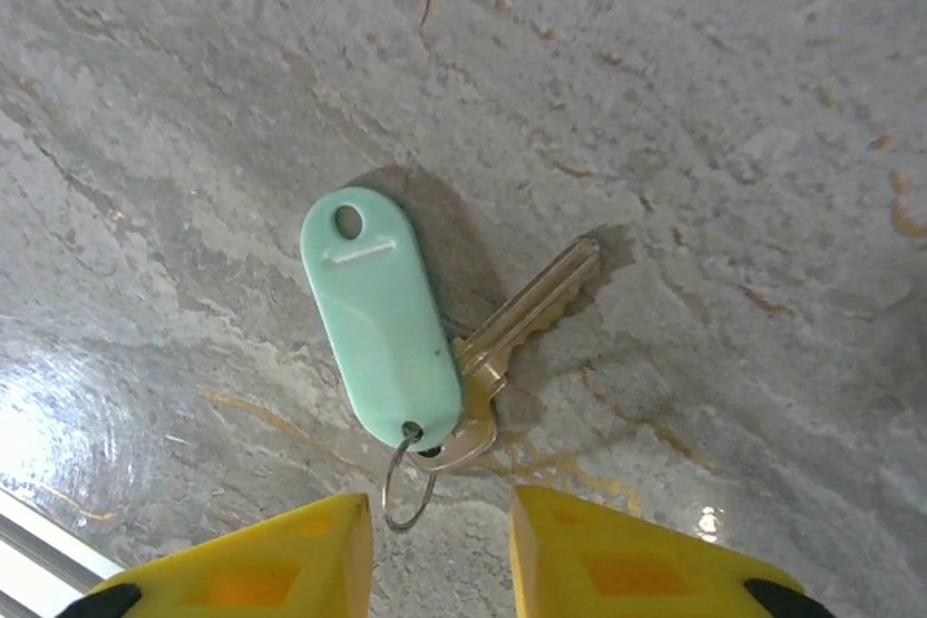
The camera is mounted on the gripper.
Operator: If the camera photo were rotated 360 degrees, which side of the brass key at pixel (533, 314) would the keys at pixel (382, 317) appear on: right or left?
Robot: Left.
Operator: In this photo, which edge of the keys at pixel (382, 317) faces toward the brass key at pixel (533, 314): right or left?
Robot: Right.
